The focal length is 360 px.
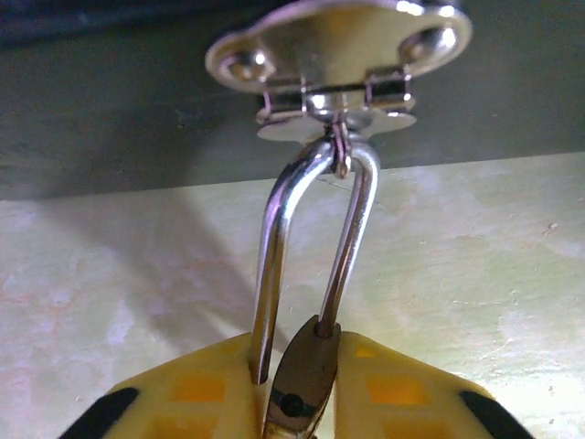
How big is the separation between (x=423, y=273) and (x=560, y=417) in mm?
53

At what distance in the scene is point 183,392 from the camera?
0.224ft

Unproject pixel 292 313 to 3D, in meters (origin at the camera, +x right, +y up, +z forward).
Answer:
(0.000, -0.029, 0.111)

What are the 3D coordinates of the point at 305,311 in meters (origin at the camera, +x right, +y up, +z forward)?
(0.004, -0.028, 0.110)

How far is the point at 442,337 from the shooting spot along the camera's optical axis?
0.104 metres

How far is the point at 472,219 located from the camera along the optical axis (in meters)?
0.104

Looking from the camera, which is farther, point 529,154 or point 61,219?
point 61,219

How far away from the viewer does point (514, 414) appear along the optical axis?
3.93 inches

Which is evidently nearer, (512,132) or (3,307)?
(512,132)

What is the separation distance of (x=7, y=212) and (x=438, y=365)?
0.153 meters

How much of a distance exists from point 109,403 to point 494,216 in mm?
104

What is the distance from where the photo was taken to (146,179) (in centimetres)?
10.9

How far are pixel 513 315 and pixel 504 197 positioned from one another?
34 millimetres

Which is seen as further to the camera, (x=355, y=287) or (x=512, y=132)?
(x=355, y=287)

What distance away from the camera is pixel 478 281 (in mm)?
103

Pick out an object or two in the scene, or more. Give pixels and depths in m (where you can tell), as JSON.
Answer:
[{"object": "metal hasp", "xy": [338, 41]}, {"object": "padlock", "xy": [272, 240], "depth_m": 0.066}]

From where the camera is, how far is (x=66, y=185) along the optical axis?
0.367 feet

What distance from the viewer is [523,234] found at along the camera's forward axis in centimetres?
10.2
